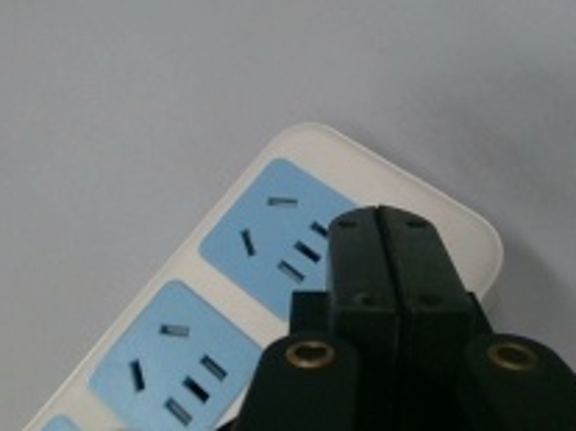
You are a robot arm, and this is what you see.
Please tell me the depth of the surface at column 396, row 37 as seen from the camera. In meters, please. 0.208
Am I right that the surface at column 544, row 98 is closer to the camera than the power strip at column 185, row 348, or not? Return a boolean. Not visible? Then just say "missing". False
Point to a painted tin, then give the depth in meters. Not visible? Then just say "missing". missing
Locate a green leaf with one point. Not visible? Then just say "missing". missing
